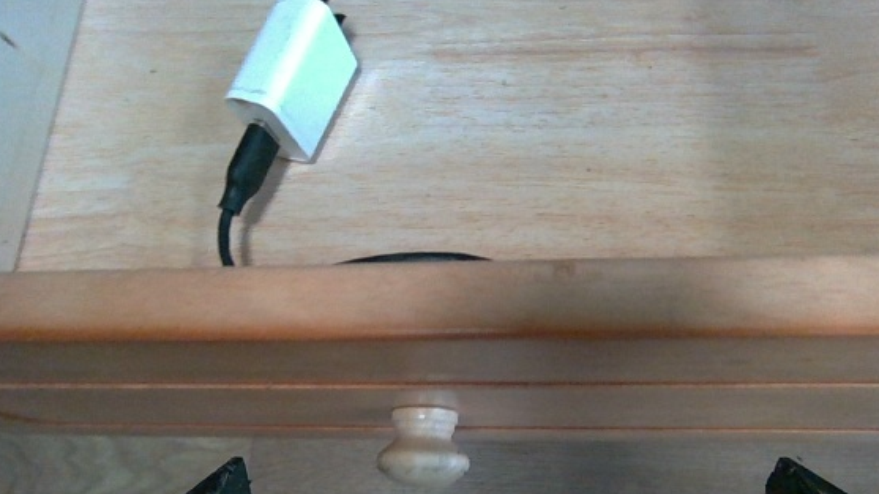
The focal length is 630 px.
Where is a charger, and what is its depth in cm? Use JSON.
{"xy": [294, 74], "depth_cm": 21.3}
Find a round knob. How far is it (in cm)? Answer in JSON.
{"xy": [423, 444], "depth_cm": 16.0}
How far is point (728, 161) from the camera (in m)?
0.217
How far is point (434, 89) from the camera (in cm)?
24.2
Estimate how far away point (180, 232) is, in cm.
23.5
